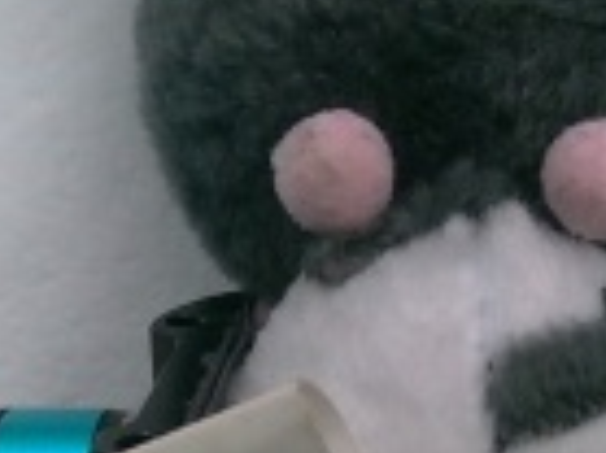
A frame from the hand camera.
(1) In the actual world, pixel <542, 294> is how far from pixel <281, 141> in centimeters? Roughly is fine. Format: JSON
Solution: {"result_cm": 2}
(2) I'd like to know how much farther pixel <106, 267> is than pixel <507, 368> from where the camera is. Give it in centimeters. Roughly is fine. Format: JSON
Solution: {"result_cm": 7}
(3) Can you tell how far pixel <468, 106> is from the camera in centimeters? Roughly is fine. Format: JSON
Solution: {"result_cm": 7}
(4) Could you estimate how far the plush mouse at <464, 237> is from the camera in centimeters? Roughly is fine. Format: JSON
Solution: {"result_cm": 7}
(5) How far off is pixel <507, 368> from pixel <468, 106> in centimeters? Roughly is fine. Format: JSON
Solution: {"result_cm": 2}
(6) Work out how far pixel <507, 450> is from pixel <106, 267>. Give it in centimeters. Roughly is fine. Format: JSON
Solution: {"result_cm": 8}
